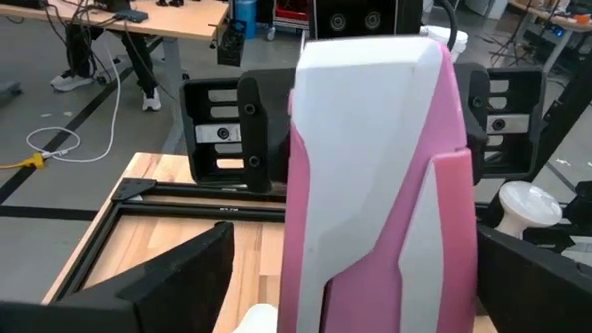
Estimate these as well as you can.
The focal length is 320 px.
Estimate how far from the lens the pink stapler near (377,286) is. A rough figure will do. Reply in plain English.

9 centimeters.

